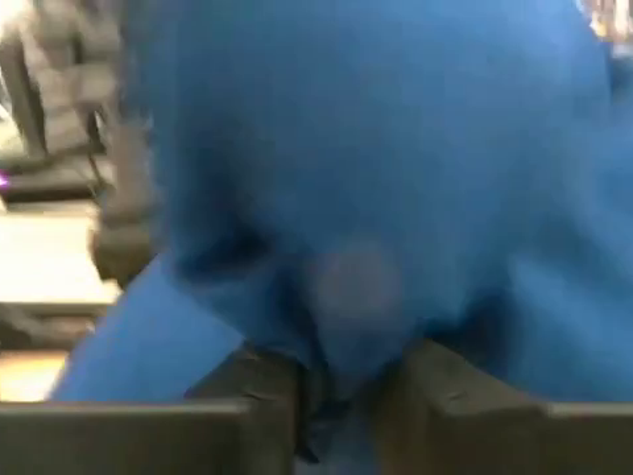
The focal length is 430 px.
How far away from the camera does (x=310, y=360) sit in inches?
3.11

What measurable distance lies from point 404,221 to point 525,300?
3.6 centimetres

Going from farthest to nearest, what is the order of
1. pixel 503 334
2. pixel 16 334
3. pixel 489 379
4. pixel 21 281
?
pixel 21 281 → pixel 16 334 → pixel 503 334 → pixel 489 379

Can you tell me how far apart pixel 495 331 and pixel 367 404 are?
3.2 cm

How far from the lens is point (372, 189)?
0.254 feet

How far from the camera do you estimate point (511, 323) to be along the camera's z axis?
9.3 cm

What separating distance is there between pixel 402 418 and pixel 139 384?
0.197 feet

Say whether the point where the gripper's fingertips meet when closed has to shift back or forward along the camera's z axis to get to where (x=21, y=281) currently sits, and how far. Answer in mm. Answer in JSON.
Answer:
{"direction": "forward", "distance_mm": 406}

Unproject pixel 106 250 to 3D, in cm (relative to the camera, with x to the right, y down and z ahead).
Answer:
(-19.0, 1.1, 37.4)

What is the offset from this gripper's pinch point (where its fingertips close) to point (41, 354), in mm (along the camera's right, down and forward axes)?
(-291, 103, 316)

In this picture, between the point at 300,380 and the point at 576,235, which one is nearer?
the point at 300,380

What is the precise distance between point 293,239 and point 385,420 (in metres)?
0.04

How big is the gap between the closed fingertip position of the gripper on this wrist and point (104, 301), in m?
0.45

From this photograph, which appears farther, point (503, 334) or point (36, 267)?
point (36, 267)

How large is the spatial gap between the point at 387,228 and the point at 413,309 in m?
0.02

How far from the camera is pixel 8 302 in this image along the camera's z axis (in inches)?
16.89

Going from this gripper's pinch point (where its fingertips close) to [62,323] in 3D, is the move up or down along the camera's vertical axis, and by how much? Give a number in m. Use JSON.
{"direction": "down", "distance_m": 0.074}

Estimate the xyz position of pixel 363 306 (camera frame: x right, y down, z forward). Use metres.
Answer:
(0.009, 0.013, 0.081)

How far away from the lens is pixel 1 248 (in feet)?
1.92

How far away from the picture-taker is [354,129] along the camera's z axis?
0.07 m

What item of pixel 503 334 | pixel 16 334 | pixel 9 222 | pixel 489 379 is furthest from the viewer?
pixel 9 222

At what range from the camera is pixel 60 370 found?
1.338 feet

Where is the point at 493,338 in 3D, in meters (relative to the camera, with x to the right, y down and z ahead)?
(0.038, 0.022, 0.093)

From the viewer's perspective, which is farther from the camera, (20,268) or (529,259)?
(20,268)

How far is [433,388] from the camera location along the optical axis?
6.4 cm

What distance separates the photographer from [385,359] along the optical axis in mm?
79
